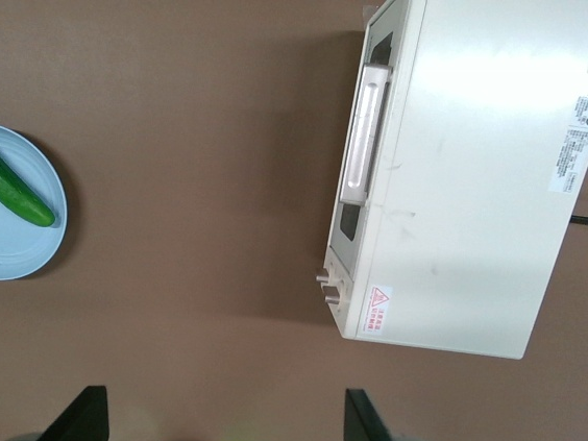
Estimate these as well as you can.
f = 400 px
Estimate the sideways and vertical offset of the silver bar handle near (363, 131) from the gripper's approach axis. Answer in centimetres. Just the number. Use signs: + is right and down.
10.9, -13.7

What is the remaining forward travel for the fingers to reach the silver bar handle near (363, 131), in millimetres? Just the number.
253

